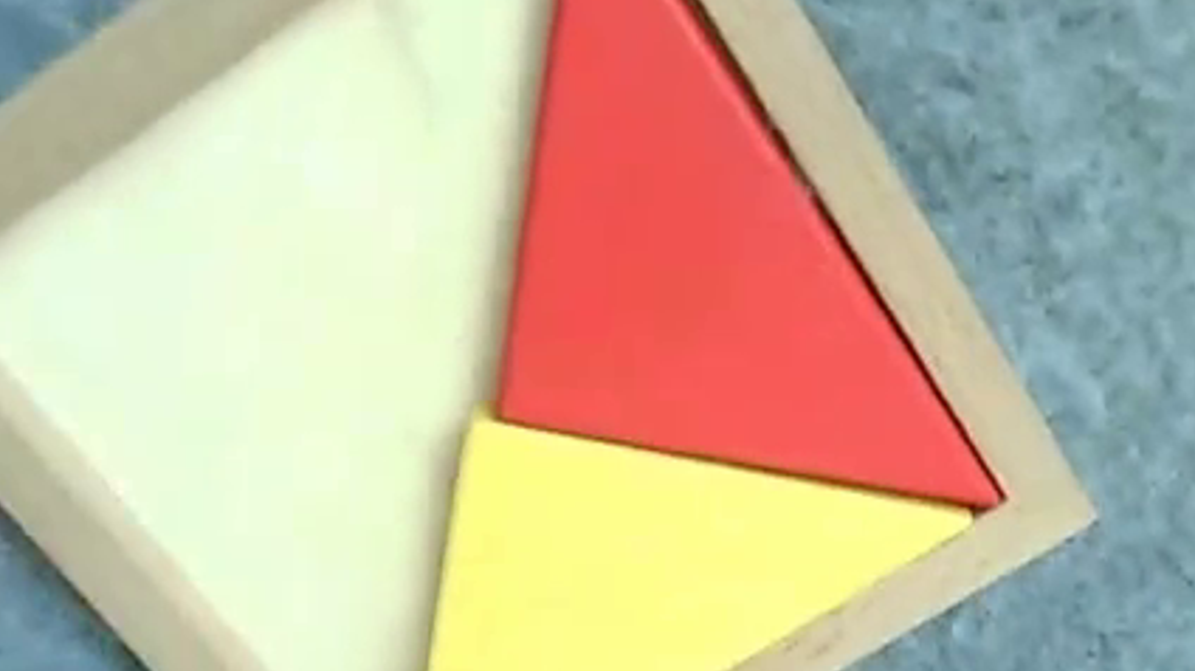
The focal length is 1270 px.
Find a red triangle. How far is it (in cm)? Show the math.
Location: (694, 314)
Edge pixels: (502, 363), (795, 178)
Span in pixels = √((795 - 502)² + (363 - 178)²) = 347 px
Real span ≈ 4.3 cm
Depth = focal length × real span / span in pixels = 1270 × 4.3 / 347 = 15.7 cm
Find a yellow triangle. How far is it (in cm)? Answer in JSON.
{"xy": [627, 573], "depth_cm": 16.9}
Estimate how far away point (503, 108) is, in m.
0.158
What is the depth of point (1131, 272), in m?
0.169
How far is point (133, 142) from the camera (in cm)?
15.8
